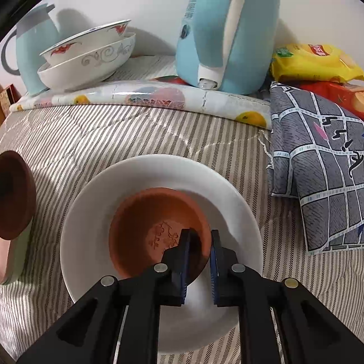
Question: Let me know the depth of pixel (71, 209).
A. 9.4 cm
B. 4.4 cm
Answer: A

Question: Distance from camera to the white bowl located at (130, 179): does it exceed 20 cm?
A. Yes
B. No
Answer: B

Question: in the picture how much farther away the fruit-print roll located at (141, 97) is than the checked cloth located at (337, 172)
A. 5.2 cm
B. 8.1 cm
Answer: B

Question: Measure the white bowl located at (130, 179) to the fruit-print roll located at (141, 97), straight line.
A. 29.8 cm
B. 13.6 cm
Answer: B

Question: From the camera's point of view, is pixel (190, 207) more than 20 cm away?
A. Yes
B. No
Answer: B

